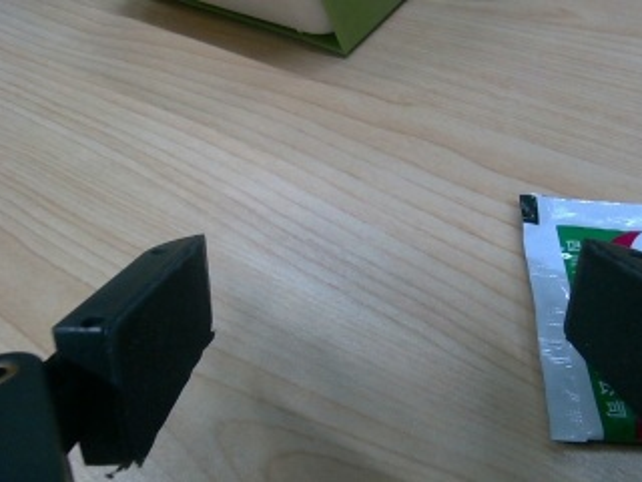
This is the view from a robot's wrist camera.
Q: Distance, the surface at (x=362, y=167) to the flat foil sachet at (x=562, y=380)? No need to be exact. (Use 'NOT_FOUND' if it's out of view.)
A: Approximately 9 cm.
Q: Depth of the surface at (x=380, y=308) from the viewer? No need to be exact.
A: Around 12 cm.
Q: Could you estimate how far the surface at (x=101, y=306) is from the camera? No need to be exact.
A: About 7 cm.
